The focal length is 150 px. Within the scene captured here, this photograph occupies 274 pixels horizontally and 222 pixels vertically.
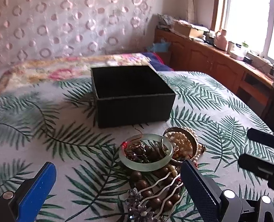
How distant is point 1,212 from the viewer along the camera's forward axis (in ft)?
0.124

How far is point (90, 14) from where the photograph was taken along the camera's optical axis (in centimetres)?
167.8

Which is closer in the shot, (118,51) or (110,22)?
(110,22)

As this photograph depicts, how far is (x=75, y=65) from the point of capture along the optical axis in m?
1.203

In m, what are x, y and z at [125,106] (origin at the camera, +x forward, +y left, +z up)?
(0.232, 0.017, 0.007)

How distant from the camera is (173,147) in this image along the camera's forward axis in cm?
21.3

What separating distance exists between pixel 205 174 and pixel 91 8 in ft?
7.022

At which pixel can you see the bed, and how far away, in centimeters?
(18, 123), 22.6 centimeters

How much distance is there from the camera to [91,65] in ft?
4.066

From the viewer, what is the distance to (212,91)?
419 mm

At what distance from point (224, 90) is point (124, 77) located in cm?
32.9

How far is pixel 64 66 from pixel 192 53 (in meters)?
1.380

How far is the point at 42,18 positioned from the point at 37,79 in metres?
1.161

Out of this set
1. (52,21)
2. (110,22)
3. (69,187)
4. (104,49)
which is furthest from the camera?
(104,49)

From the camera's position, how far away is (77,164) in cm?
18.6

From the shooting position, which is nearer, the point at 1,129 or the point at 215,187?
the point at 215,187

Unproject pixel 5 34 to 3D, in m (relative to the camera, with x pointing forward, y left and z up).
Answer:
(1.263, 1.652, 1.048)

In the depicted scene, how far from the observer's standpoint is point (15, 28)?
4.251 feet
